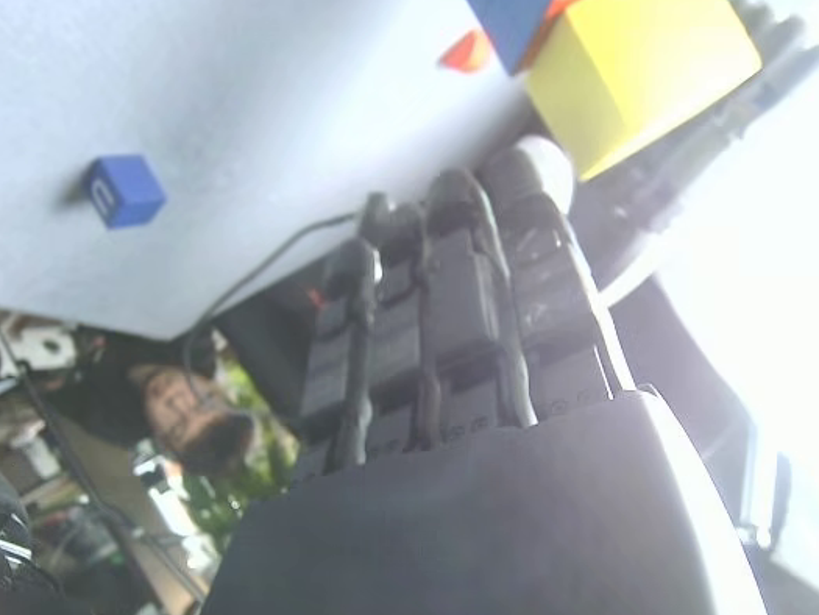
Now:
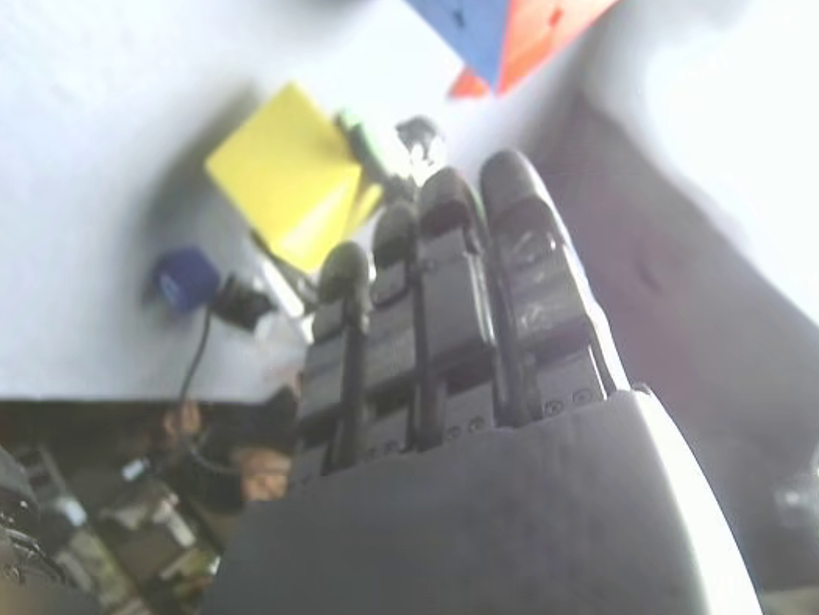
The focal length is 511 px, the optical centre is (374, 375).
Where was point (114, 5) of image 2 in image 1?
out of view
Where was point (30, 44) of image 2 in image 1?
out of view
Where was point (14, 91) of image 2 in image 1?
out of view
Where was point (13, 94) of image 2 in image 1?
out of view
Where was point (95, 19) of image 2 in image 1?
out of view
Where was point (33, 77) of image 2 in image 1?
out of view
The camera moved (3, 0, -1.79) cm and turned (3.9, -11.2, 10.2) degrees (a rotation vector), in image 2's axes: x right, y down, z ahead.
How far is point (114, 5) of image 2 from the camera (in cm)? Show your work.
In image 1: out of view, so can't triangulate
Depth: about 21.1 cm
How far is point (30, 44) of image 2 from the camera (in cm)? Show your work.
In image 1: out of view, so can't triangulate
Depth: about 19.9 cm
